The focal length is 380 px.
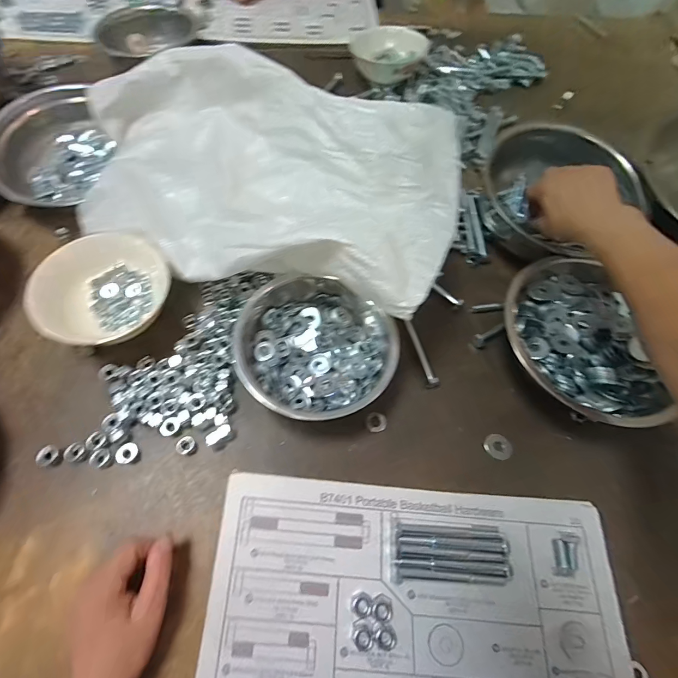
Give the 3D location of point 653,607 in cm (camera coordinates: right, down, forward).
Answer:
(31.0, 26.7, 38.9)

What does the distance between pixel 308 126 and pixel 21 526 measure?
1.692 feet

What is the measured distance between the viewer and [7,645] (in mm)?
308

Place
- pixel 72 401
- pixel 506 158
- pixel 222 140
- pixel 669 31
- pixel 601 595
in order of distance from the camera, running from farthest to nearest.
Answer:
pixel 669 31 > pixel 506 158 > pixel 222 140 > pixel 72 401 > pixel 601 595

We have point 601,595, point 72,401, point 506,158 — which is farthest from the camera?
point 506,158

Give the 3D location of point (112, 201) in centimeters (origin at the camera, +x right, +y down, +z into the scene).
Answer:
(-29.0, -17.4, 46.7)

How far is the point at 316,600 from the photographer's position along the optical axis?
0.344 metres

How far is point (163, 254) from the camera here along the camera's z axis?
43.0 cm

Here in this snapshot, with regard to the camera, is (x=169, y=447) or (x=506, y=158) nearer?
(x=169, y=447)

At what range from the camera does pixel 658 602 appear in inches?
15.33

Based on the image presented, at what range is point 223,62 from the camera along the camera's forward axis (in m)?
0.470

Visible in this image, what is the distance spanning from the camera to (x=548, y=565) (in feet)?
1.244

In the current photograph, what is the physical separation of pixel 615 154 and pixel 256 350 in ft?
1.877

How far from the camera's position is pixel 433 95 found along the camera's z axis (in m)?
0.729

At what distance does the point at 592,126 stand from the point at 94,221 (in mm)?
869

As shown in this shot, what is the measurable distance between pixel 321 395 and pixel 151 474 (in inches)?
7.85

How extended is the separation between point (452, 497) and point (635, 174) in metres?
0.508

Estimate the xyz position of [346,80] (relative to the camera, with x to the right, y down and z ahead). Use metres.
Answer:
(0.010, -0.490, 0.735)

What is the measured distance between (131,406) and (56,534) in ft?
0.453

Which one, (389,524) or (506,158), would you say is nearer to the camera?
(389,524)

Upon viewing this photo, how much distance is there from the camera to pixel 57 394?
41.4 centimetres

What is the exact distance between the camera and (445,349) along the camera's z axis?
1.652 ft

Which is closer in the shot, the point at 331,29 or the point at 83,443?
the point at 83,443
